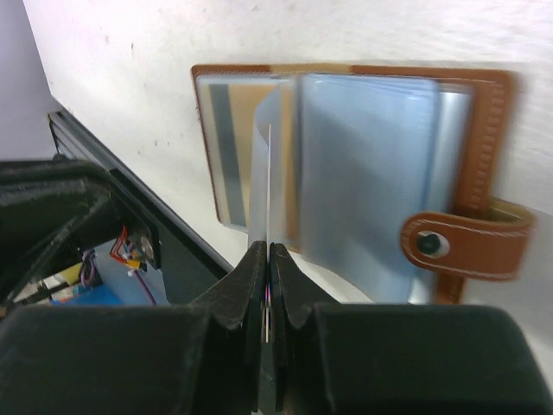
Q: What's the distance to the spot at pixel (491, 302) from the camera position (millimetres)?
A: Depth: 130 millimetres.
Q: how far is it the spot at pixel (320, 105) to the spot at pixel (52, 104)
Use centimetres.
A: It's about 62.6 centimetres.
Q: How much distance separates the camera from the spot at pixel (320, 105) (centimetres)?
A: The depth is 14.9 centimetres.
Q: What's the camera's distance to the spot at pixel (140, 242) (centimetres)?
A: Approximately 43.2 centimetres.
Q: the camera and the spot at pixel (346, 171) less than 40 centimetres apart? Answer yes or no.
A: Yes
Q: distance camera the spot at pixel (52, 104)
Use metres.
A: Roughly 0.597 metres from the viewpoint.
